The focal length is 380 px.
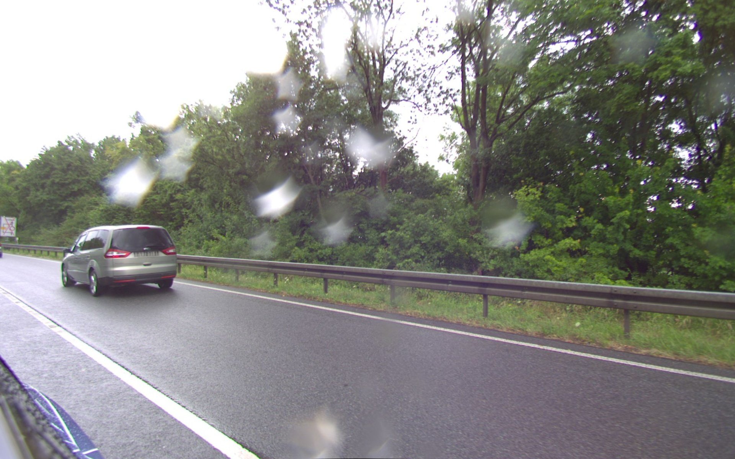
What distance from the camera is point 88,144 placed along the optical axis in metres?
47.2

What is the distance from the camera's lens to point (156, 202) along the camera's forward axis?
79.4 ft

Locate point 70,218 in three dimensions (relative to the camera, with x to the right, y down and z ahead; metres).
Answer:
(-27.93, -0.85, 36.56)

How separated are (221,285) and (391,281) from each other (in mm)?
5827

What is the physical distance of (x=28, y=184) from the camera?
39.5 meters

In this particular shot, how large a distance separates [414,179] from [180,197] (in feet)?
44.8

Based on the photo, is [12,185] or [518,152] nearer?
[518,152]

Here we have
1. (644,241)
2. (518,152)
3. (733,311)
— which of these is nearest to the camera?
(733,311)

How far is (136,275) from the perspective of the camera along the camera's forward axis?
8206 millimetres

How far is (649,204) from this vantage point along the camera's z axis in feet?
25.2

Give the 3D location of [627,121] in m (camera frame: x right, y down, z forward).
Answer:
(5.62, -2.20, 8.08)

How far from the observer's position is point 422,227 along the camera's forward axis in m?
11.0

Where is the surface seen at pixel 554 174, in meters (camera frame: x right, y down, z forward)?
(5.85, -1.59, 11.58)

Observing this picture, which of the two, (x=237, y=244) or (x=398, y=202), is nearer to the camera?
(x=398, y=202)

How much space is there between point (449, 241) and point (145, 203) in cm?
2313

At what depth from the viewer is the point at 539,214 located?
352 inches

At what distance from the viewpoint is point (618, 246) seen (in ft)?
24.1

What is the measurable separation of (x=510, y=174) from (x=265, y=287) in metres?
7.93

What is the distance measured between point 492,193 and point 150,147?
2332 centimetres

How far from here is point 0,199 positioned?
46980 millimetres

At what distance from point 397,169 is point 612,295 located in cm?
1391

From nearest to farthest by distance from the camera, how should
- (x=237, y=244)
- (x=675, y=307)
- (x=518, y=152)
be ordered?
1. (x=675, y=307)
2. (x=518, y=152)
3. (x=237, y=244)

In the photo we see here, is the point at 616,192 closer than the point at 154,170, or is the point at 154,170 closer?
the point at 616,192
